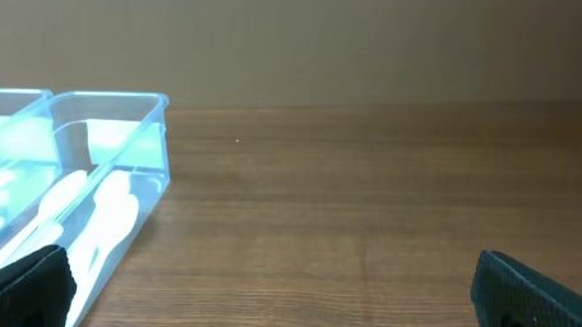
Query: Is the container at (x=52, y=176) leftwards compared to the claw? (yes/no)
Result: yes
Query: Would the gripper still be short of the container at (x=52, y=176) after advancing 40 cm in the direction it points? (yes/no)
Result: no
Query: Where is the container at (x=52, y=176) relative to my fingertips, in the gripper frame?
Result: left by 24.5 cm, then down by 18.0 cm, then forward by 31.4 cm
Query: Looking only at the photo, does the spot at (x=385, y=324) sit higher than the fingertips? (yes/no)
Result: no
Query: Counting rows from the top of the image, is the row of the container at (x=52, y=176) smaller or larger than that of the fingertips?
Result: smaller
